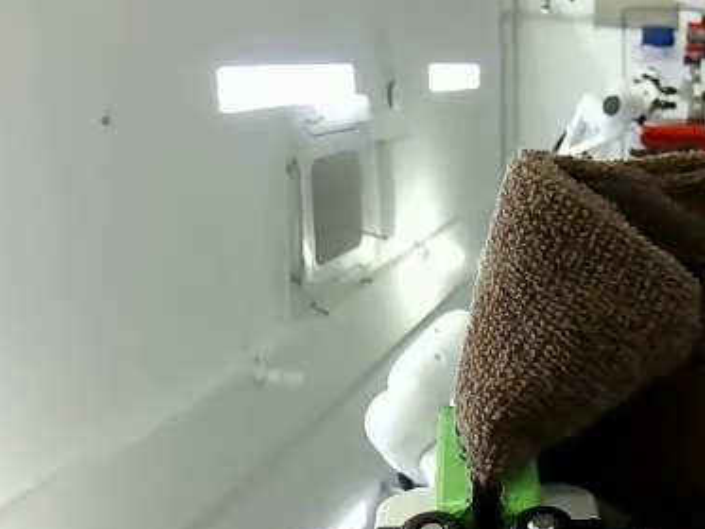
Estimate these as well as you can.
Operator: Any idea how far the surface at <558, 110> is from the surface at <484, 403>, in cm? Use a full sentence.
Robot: Measured in 3D, the distance from the surface at <558, 110> to the surface at <484, 403> is 578.2 centimeters.
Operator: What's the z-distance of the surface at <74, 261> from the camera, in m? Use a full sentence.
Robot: The surface at <74, 261> has a depth from the camera of 1.929 meters.
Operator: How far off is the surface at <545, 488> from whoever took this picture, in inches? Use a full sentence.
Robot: Along the camera's viewing axis, the surface at <545, 488> is 4.4 inches out.
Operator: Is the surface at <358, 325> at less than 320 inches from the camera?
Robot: yes
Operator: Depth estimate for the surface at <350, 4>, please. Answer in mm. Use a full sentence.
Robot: The distance from the camera to the surface at <350, 4> is 3214 millimeters.
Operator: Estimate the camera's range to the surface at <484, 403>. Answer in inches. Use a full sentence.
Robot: The surface at <484, 403> lies at roughly 4.4 inches from the camera.
